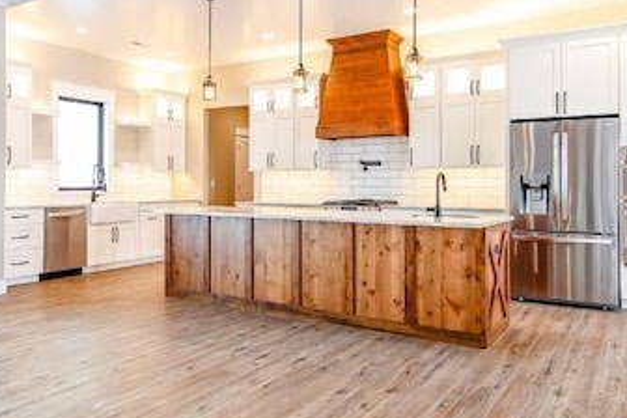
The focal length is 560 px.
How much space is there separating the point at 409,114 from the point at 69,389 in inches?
198

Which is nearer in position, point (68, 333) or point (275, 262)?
point (68, 333)

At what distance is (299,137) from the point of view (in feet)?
24.9

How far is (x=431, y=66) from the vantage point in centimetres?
663

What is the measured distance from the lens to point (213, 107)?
872cm

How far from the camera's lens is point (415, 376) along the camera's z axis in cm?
343

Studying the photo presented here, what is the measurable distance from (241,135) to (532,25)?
188 inches

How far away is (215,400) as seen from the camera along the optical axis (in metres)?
2.93

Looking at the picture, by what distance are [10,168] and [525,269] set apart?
19.4 ft

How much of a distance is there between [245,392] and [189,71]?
678 centimetres

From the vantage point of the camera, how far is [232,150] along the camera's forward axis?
9.32m

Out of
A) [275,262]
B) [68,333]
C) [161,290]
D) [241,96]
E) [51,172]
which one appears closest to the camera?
[68,333]

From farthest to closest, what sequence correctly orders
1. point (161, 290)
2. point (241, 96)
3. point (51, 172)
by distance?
point (241, 96), point (51, 172), point (161, 290)

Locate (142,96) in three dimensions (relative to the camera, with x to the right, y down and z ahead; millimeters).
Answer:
(-2628, -1730, 8194)

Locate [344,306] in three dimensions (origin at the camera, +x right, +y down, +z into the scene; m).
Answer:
(0.22, 0.78, 4.55)

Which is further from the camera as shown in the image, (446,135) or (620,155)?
(446,135)

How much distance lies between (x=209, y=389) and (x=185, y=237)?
8.31ft

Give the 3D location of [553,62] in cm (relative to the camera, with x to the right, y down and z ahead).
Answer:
(231, -144, 565)

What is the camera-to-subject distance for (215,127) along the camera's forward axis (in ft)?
29.5

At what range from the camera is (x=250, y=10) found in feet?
19.2

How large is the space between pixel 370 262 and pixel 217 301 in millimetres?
1655

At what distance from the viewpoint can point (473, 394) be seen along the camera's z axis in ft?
10.4

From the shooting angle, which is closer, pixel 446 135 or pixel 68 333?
pixel 68 333
